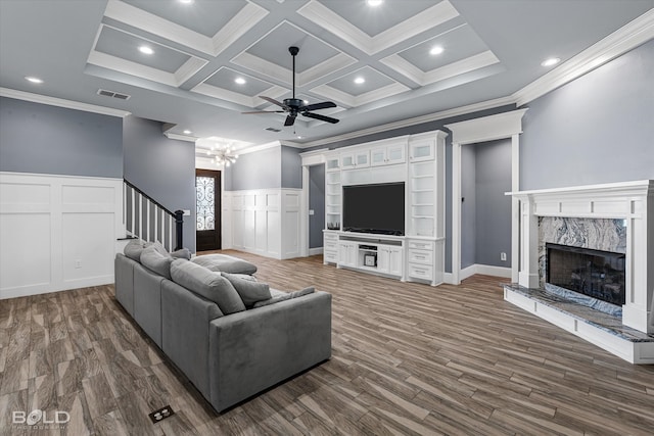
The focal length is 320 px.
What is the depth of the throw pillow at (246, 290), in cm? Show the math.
Endpoints: (222, 272), (250, 307)
Actual size ≈ 33.2 cm
Size in pixels = √((250 - 222)² + (307 - 272)²) = 45 px
Depth = focal length × actual size / size in pixels = 320 × 33.2 / 45 = 236.1 cm
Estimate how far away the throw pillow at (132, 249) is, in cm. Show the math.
Endpoints: (137, 238), (130, 259)
Actual size ≈ 26.5 cm
Size in pixels = √((137 - 130)² + (259 - 238)²) = 22 px
Depth = focal length × actual size / size in pixels = 320 × 26.5 / 22 = 385.5 cm
